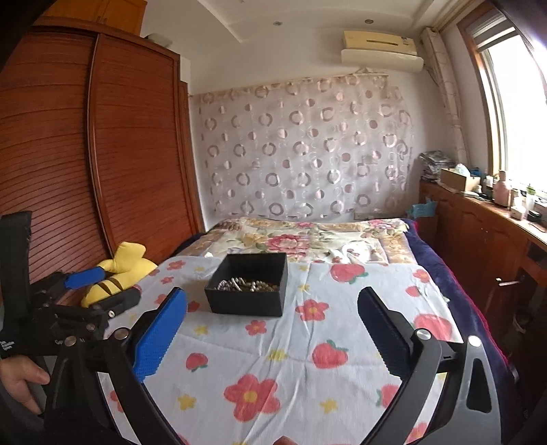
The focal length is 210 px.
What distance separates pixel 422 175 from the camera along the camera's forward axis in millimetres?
1762

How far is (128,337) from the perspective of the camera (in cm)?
6.2

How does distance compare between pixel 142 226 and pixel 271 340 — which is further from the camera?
pixel 142 226

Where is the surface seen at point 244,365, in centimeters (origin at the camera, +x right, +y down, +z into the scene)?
(-3.8, 18.2, 24.1)

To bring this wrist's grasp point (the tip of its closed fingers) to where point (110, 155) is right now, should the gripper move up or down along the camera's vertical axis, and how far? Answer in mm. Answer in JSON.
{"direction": "up", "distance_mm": 395}

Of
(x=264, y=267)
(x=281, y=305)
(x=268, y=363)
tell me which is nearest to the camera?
(x=268, y=363)

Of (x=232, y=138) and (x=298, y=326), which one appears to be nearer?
(x=298, y=326)

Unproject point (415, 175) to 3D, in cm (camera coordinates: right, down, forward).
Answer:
(150.0, -58.0, 178.3)

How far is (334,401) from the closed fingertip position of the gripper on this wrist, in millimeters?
179

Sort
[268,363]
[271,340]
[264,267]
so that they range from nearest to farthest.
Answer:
[268,363] < [271,340] < [264,267]

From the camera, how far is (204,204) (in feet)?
8.017

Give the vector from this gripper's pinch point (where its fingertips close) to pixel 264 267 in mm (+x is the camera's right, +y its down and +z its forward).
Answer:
(-18, 38, 299)

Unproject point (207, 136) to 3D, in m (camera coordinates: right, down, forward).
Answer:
(-0.736, -1.073, 2.143)

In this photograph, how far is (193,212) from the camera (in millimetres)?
1467

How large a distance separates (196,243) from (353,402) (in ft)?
4.097

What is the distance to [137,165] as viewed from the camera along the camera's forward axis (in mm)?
921

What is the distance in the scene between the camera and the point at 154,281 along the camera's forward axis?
45.9 cm

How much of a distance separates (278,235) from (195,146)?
162.2 centimetres

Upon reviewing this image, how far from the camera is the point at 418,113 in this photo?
5.061ft

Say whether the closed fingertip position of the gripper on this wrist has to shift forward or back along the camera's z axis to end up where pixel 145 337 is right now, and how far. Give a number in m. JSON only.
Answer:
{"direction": "back", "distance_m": 0.064}

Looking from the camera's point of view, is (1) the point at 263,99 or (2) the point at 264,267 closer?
(2) the point at 264,267

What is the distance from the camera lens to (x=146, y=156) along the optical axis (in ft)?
3.198

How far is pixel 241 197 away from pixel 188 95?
144.2 centimetres

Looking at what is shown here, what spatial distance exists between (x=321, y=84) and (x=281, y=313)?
216.7 cm

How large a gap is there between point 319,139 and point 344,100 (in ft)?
1.623

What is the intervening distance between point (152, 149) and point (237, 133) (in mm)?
1243

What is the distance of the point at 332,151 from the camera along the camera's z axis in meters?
1.935
